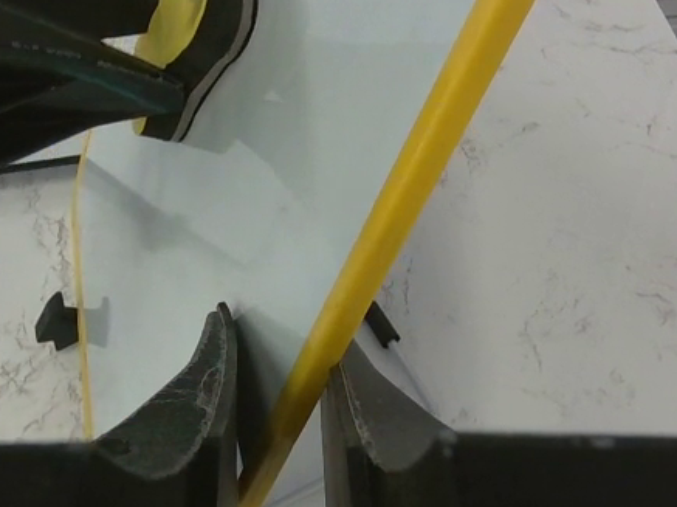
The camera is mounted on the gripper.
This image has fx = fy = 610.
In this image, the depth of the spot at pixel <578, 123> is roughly 40.7 cm.
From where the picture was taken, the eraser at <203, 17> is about 16.4 cm away.
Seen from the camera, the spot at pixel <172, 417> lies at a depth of 8.6 cm.
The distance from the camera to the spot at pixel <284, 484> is 28.0 cm.
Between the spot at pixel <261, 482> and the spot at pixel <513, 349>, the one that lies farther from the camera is the spot at pixel <513, 349>.
